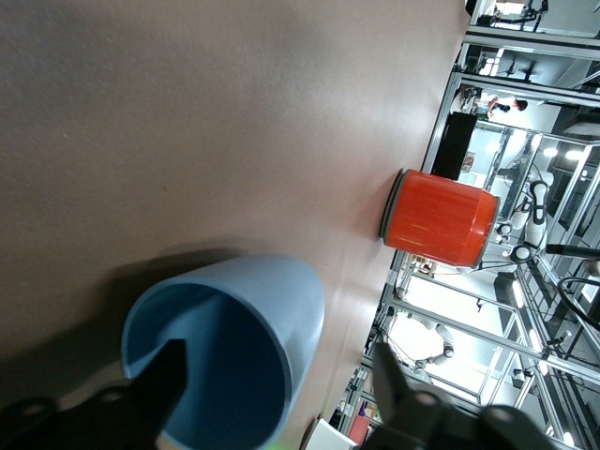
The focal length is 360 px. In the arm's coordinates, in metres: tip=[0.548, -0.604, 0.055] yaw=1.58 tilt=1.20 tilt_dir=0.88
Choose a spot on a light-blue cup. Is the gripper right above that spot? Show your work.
Light-blue cup: at (236, 360)
Where the gripper would land: (183, 321)
Offset right in the picture ≈ 0.004 m
Offset up in the picture ≈ -0.027 m
Picture right, in the arm's axes = (cos(yaw), sin(yaw)) = (cos(1.58), sin(1.58)) = (-0.009, 1.000)
Picture up, in the arm's axes = (-sin(yaw), cos(yaw)) = (-1.000, -0.009)
Move = offset right × picture right + offset up × picture up = 0.004 × (-0.009, 1.000) + (-0.027) × (-1.000, -0.009) = (0.027, 0.004) m
Goal = tip + move = (0.548, -0.604) + (0.027, 0.004) = (0.575, -0.600) m
Distance to move = √(0.027² + 0.004²) = 0.027 m
Lined up (within 0.02 m)? 0.027 ≥ 0.02, so no
